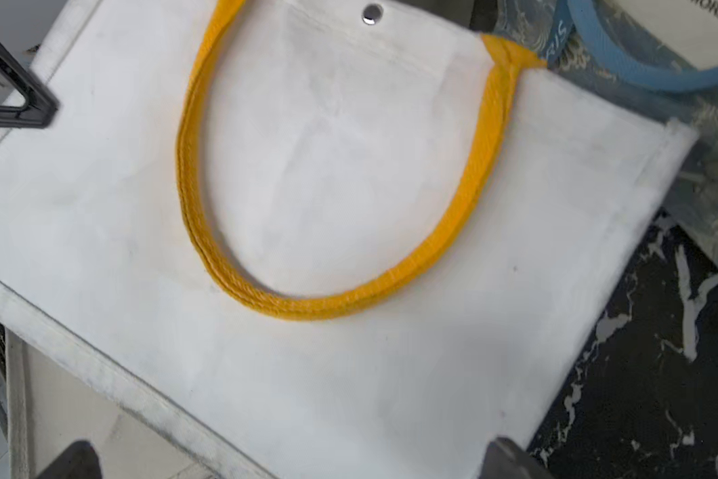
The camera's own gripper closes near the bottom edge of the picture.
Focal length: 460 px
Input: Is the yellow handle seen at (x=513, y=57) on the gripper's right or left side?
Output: right
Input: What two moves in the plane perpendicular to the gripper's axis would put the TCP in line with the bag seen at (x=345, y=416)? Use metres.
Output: right by 0.022 and down by 0.084
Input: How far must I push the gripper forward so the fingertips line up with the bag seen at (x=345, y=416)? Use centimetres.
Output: 8.2
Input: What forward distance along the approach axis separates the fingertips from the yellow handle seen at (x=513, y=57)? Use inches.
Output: 6.2
